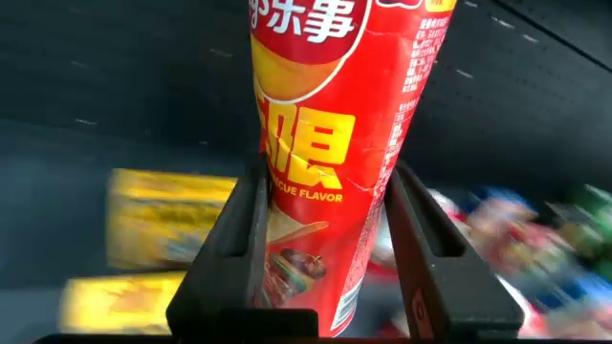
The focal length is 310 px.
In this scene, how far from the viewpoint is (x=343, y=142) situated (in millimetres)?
87

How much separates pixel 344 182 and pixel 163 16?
278 millimetres

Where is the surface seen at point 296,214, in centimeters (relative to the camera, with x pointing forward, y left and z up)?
(10.4, 0.2, -1.4)

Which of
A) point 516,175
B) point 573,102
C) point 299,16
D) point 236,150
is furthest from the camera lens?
point 516,175

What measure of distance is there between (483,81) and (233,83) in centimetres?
34.6

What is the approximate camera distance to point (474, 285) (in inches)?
2.89

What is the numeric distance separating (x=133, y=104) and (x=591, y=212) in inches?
36.84

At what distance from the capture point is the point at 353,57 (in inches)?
2.92

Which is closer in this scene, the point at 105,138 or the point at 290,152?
the point at 290,152

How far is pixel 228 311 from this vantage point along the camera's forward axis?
0.06 meters

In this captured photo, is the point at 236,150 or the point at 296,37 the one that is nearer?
the point at 296,37

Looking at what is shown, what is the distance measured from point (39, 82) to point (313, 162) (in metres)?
0.34

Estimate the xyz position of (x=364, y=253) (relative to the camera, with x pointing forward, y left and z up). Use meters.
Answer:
(0.123, -0.024, -0.032)

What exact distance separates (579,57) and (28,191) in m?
0.73

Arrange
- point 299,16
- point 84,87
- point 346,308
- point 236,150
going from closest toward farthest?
point 299,16 < point 346,308 < point 84,87 < point 236,150

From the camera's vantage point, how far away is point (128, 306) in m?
0.19

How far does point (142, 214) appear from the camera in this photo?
266 mm

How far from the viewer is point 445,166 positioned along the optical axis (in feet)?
1.83

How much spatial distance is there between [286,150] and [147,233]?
0.801 ft

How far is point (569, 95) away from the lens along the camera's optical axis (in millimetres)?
510

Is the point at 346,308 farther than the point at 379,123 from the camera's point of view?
Yes

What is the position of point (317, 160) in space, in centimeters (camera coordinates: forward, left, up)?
(9.1, -0.4, 0.4)

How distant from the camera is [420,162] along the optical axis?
0.53 meters
